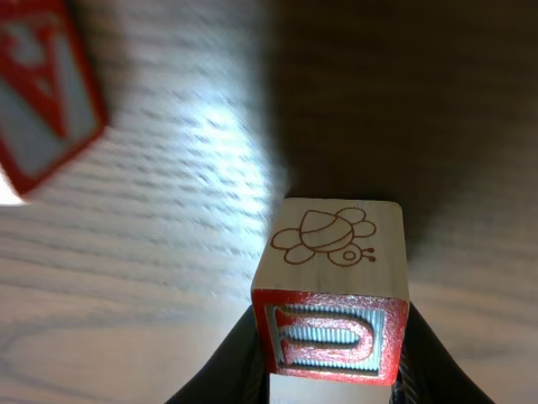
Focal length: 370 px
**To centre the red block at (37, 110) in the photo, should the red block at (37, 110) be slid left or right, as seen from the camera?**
Right.

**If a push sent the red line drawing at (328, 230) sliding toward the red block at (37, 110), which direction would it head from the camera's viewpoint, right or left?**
Left.

